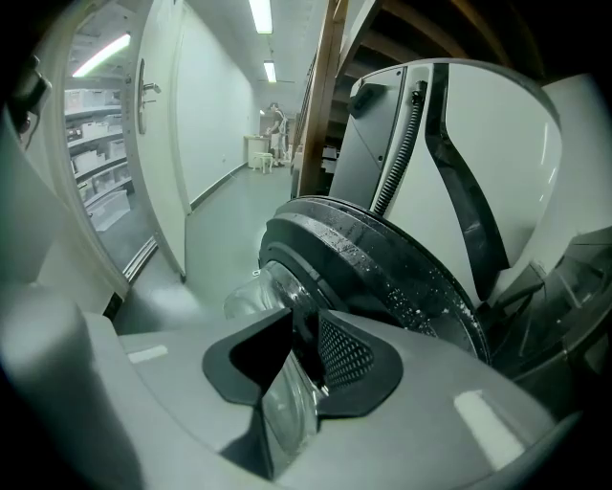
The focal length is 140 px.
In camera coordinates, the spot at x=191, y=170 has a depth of 122 centimeters.
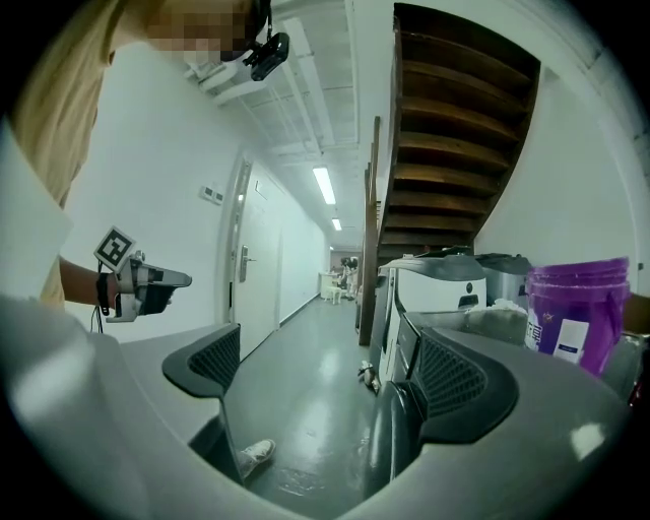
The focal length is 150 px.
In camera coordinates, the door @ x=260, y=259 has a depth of 164 centimeters.
